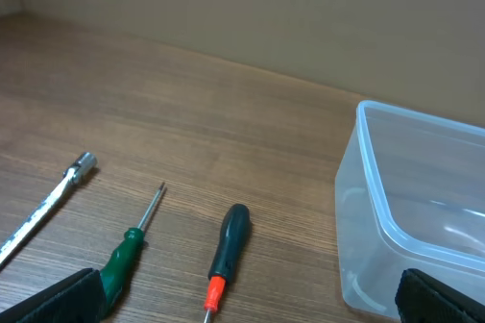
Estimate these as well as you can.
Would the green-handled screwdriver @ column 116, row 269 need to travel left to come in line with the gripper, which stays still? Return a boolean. false
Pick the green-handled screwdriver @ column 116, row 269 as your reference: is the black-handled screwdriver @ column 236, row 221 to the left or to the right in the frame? right
